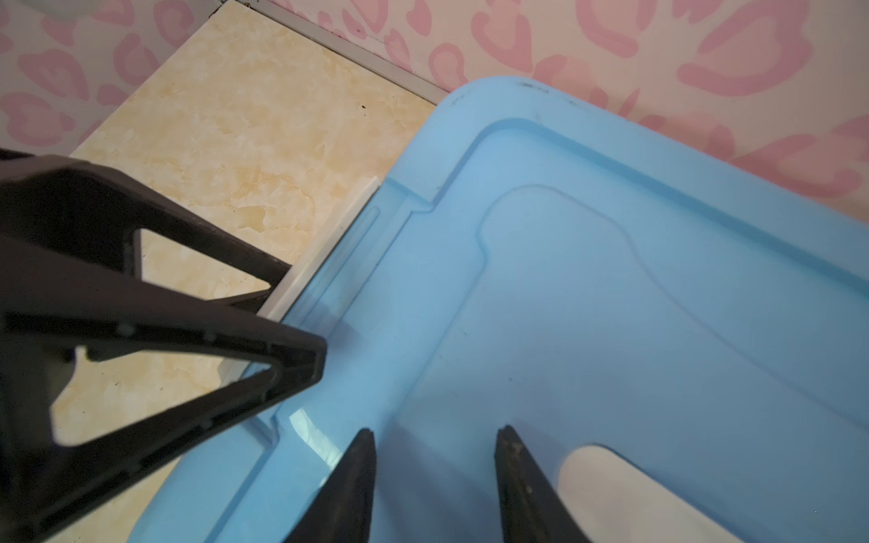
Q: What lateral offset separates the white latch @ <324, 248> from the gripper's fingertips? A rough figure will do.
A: 4 centimeters to the left
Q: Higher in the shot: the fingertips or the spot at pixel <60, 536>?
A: the fingertips
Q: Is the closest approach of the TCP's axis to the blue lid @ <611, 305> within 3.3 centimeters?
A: no
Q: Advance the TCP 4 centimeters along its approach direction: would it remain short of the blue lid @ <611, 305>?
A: no
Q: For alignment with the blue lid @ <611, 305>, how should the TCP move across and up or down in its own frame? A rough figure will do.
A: 6 centimeters to the right, 3 centimeters up
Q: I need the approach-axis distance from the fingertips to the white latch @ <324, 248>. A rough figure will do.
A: approximately 5 centimeters
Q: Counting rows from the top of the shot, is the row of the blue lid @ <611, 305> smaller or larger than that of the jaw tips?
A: smaller
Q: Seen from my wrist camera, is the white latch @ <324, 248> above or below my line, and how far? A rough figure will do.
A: 4 centimeters up
